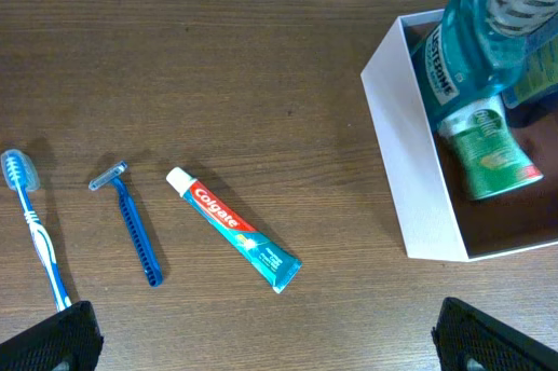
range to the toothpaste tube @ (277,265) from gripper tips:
22 centimetres
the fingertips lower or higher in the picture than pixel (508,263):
lower
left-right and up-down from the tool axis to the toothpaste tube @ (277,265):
1 centimetre right, then 12 centimetres down
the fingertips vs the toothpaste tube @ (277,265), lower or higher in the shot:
lower
